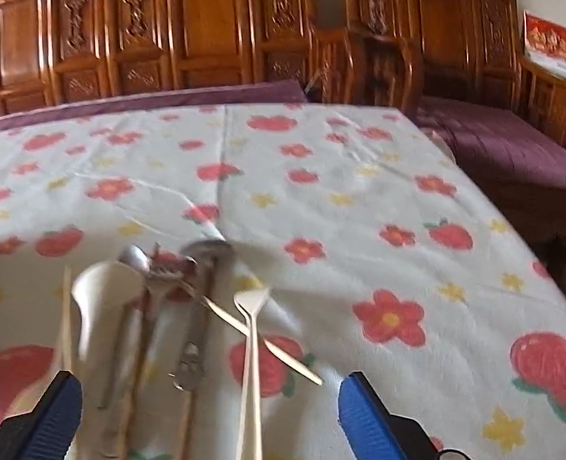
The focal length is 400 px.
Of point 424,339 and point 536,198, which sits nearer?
point 424,339

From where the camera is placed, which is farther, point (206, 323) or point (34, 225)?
point (34, 225)

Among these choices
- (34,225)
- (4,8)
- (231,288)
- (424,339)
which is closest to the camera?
(424,339)

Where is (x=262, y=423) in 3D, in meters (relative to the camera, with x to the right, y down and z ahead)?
(-0.009, 0.108, 0.208)

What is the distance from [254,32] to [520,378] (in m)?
1.257

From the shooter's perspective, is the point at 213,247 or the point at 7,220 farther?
the point at 7,220

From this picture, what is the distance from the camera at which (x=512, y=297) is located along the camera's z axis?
308mm

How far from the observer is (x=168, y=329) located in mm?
263

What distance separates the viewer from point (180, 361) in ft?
0.748

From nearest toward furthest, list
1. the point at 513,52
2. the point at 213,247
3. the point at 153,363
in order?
the point at 153,363
the point at 213,247
the point at 513,52

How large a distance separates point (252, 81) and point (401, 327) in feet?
3.807

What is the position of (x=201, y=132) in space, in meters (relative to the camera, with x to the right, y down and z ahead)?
(-0.117, -0.148, 0.585)

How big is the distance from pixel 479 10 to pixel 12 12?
5.579 ft

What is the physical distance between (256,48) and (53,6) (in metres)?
0.743

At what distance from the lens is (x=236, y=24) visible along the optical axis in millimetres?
1208

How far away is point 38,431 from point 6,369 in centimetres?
20.6

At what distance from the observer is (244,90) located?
1.191 m

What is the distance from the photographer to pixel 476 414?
21.5 cm

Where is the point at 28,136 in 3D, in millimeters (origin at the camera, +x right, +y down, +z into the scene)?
(-450, -183, 615)

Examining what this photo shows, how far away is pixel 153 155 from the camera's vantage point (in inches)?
20.08

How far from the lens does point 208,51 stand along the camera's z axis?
123.1 cm

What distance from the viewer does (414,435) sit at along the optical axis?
0.080 metres

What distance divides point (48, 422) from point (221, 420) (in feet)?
0.485
